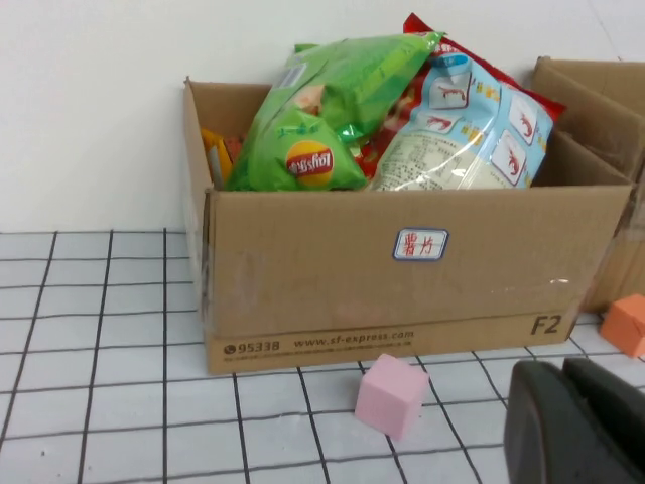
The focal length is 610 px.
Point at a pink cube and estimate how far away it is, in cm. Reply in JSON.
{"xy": [392, 396], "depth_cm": 39.6}
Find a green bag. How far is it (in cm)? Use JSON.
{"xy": [313, 121], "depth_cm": 39.5}
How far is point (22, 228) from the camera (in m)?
0.571
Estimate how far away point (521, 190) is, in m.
0.411
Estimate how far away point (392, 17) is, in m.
0.547
